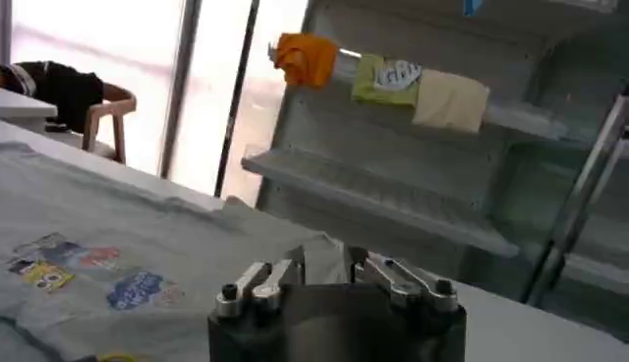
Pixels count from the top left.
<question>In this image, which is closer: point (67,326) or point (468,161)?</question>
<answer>point (67,326)</answer>
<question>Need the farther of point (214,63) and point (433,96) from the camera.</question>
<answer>point (214,63)</answer>
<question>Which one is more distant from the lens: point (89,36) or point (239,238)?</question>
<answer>point (89,36)</answer>
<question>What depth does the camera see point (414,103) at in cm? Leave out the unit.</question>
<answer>93.2</answer>
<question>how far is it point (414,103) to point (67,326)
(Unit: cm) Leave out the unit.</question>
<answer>90.2</answer>
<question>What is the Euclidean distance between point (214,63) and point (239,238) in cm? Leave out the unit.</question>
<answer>150.8</answer>
